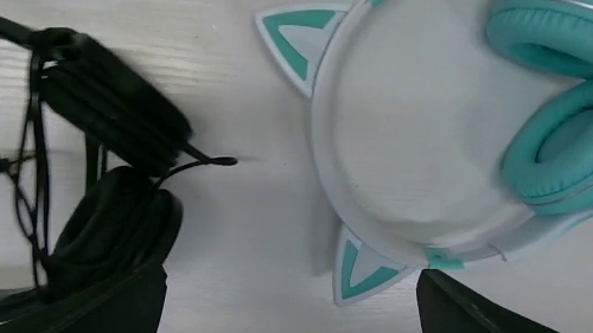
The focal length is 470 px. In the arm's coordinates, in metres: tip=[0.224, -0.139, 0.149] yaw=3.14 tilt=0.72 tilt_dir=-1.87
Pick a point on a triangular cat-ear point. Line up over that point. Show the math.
Triangular cat-ear point: at (295, 31)
Going straight down, the gripper lands at: (241, 207)
Error right in the picture ≈ 0.026 m
Error up in the picture ≈ 0.095 m
Picture right, in the arm's axes = (cos(yaw), sin(yaw)) = (cos(3.14), sin(3.14)) = (-1.000, 0.002)
Picture up, in the arm's axes = (-sin(yaw), cos(yaw)) = (-0.002, -1.000)
Move = error right × picture right + error up × picture up = 0.026 × (-1.000, 0.002) + 0.095 × (-0.002, -1.000) = (-0.026, -0.095) m
Goal = tip + move = (0.224, -0.139) + (-0.026, -0.095) = (0.198, -0.234) m
Distance to move = √((-0.026)² + (-0.095)²) = 0.098 m
Lined up before moving (within 0.02 m)? 0.098 ≥ 0.02, so no
